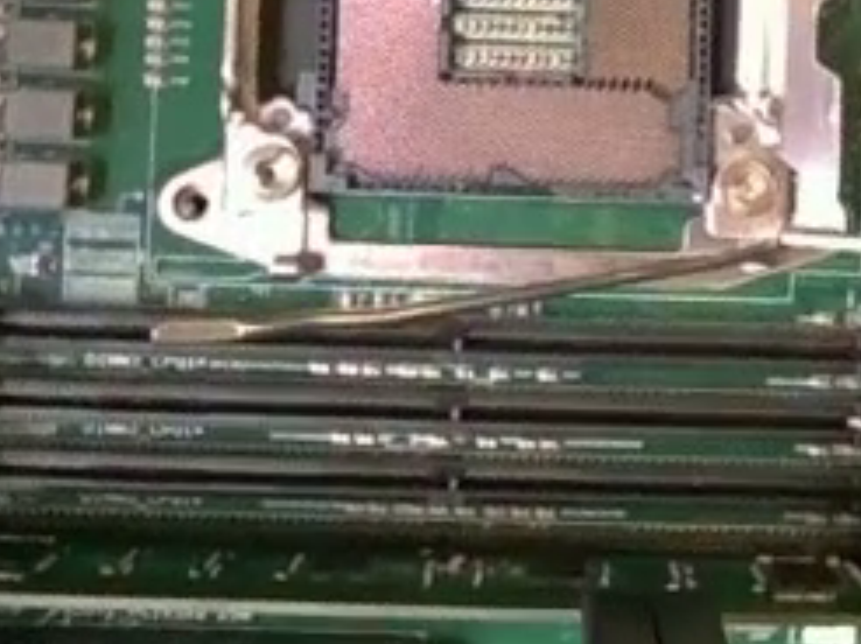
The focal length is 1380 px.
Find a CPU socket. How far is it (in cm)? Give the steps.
Pixel: (456, 26)
Edge pixels: (224, 19), (812, 40)
Size in pixels = √((812 - 224)² + (40 - 19)²) = 588 px
True size ≈ 8.6 cm
Depth = focal length × true size / size in pixels = 1380 × 8.6 / 588 = 20.2 cm
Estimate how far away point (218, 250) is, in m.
0.206
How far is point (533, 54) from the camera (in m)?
0.207
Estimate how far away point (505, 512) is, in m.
0.206
